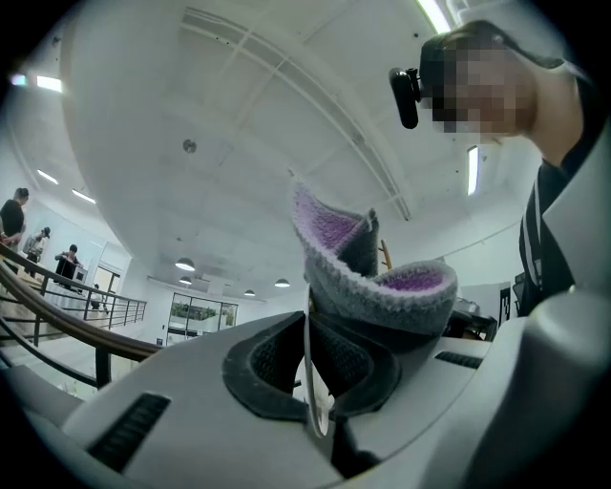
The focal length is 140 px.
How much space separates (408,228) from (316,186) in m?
2.80

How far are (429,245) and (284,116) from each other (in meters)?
4.21

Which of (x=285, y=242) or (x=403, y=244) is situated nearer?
(x=403, y=244)

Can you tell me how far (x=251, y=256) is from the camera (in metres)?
5.30

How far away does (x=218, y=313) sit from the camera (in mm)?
6123

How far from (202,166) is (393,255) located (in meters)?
5.07

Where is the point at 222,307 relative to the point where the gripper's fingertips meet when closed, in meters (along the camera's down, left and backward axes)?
(3.285, 4.183, -6.209)

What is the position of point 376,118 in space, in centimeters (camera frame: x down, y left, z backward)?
(-184.5, -106.8, -165.5)

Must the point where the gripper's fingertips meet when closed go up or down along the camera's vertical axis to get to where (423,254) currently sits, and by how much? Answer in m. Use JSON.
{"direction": "down", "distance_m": 0.296}

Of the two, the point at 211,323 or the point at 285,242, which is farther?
the point at 211,323

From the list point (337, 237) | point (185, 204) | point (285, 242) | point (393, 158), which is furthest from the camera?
point (285, 242)

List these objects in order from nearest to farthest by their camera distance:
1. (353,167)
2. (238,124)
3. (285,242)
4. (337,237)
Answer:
(337,237) < (238,124) < (353,167) < (285,242)

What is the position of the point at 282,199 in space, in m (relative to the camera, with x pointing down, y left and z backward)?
(-0.968, 0.546, -3.230)

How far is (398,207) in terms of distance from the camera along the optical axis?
3152 mm

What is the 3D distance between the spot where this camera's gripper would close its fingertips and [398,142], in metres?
2.98

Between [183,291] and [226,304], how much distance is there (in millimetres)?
2226

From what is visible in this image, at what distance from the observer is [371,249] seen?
0.10 meters

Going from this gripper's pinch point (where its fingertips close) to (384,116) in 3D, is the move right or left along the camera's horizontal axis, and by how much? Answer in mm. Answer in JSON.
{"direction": "right", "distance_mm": 1171}

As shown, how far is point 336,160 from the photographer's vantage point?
8.020 feet

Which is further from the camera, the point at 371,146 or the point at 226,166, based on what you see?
the point at 226,166

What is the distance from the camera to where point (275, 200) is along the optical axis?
3.24 meters

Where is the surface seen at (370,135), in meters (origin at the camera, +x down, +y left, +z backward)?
(-1.552, -0.952, -1.726)

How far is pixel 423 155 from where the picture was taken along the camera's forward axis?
2037 mm

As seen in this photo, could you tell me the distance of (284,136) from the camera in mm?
2038

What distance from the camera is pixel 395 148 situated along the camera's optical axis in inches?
80.29

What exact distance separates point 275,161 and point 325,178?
1.03m

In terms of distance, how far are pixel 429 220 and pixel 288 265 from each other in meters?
5.32
